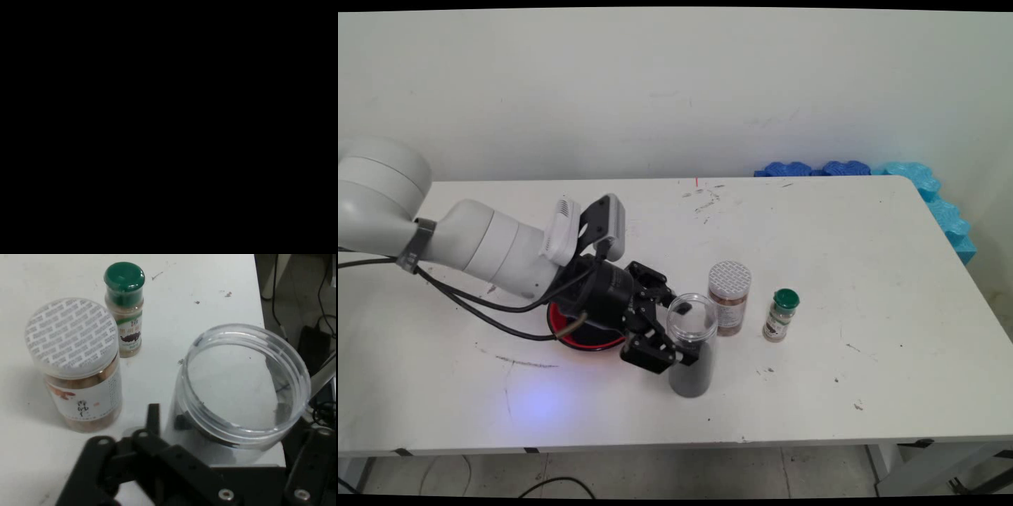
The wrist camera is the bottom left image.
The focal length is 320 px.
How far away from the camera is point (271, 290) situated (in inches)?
44.84

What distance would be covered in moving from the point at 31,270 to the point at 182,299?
201 millimetres

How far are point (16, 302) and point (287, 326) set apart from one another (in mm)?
953

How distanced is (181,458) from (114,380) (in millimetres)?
155

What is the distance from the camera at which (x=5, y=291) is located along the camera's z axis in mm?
395

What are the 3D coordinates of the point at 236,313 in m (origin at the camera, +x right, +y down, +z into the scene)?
(0.088, -0.086, 0.413)

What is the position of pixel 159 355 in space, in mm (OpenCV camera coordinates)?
(-10, -28, 368)

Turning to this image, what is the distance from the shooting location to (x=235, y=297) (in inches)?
16.89

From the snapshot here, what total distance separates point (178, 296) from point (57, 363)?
0.807 ft

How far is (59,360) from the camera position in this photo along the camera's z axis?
0.214m

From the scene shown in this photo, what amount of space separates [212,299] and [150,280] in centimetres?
8.7

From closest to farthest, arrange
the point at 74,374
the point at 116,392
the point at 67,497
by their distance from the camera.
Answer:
the point at 67,497 → the point at 74,374 → the point at 116,392

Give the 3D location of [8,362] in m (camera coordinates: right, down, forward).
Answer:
(-0.172, -0.019, 0.344)

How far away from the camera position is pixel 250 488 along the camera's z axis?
0.354 feet

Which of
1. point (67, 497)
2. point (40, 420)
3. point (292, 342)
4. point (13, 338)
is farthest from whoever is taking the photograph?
point (292, 342)

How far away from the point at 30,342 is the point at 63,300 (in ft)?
0.141

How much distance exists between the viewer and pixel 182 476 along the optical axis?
0.105 m

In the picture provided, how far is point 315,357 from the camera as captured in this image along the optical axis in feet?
3.388

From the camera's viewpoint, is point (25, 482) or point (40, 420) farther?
point (40, 420)

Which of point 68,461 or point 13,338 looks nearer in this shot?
point 68,461

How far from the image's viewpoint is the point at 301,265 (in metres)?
1.286

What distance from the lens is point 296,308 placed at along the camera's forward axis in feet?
3.825

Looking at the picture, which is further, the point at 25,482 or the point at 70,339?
the point at 25,482
